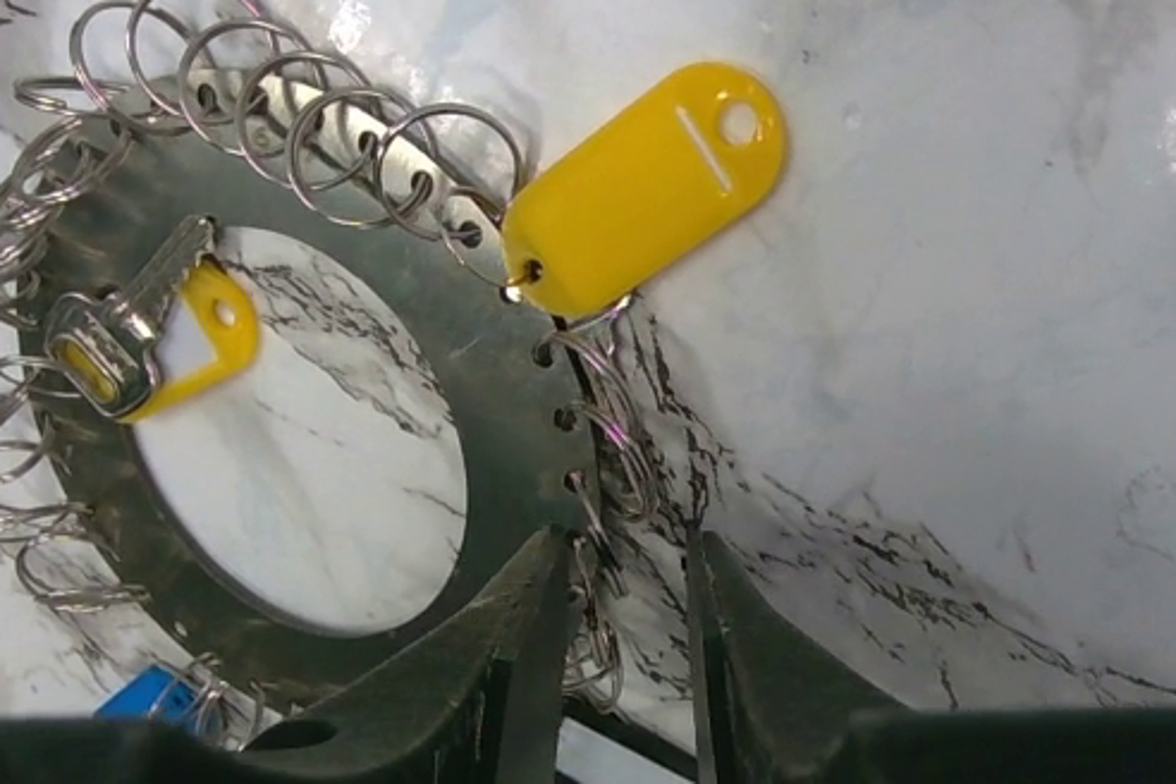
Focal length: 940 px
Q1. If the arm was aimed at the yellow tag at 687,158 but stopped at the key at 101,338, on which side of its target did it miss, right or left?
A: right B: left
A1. B

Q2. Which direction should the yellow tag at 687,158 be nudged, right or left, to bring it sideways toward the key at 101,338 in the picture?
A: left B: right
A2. A

